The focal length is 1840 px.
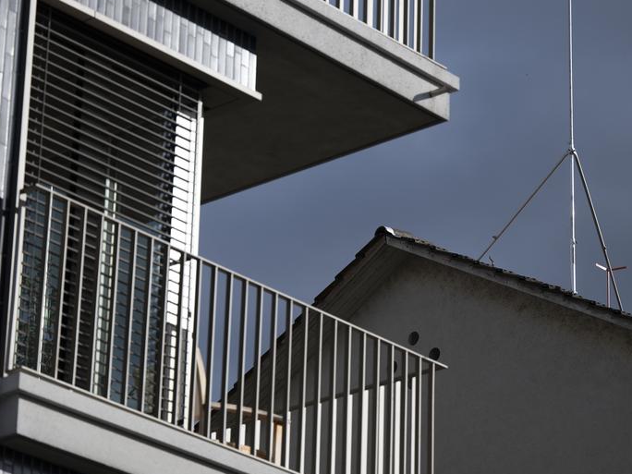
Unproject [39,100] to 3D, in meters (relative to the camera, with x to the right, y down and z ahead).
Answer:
(-1.81, -0.89, 11.95)

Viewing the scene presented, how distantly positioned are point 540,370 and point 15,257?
1225 centimetres

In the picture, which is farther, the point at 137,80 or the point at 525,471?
the point at 525,471

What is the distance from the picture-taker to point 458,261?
23.7 metres

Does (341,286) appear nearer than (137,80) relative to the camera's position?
No

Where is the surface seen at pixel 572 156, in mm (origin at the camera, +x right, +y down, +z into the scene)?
(3269, -1027, 23679)

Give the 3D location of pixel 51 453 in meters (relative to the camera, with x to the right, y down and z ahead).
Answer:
(-1.56, 1.28, 10.82)

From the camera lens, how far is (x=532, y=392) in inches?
885

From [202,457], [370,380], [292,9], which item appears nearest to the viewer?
[202,457]

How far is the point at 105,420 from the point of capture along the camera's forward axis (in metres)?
11.0

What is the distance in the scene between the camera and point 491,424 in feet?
74.8

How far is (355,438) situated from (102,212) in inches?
316

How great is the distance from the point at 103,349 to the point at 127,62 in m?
2.15

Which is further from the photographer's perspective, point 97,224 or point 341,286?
point 341,286

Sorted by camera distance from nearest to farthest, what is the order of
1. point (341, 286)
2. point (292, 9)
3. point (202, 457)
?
point (202, 457)
point (292, 9)
point (341, 286)

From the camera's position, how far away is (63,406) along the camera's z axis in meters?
10.8

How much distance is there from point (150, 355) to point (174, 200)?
3.95 ft

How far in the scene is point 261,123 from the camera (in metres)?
14.5

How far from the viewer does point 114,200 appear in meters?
12.4

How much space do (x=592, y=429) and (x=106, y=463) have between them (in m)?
11.6

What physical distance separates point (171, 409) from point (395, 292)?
514 inches

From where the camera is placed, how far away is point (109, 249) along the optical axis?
39.8ft

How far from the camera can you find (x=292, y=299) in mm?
12940
